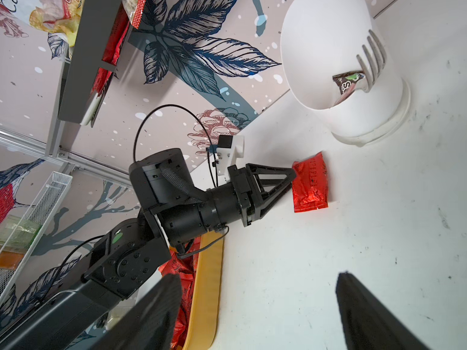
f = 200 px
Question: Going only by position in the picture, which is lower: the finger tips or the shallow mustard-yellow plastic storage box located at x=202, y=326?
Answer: the shallow mustard-yellow plastic storage box located at x=202, y=326

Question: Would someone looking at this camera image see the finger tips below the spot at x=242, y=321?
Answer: no

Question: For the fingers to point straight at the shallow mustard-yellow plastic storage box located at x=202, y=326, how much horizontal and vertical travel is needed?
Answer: left by 96 mm; down by 303 mm

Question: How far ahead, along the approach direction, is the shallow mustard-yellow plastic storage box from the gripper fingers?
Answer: 138 mm

